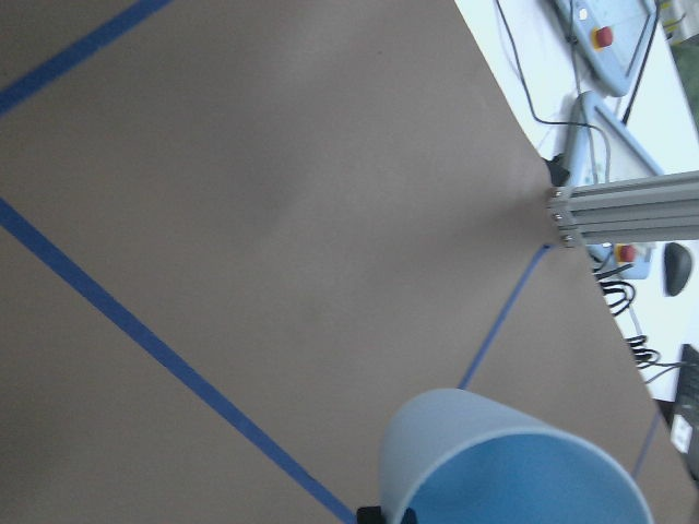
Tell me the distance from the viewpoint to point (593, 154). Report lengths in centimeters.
77.9 centimeters

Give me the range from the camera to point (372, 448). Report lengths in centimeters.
40.8 centimeters

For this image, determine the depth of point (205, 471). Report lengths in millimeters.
320 millimeters

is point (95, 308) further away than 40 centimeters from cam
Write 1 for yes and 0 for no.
0

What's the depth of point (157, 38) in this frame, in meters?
0.307 meters

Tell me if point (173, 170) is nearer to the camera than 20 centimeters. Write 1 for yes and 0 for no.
0

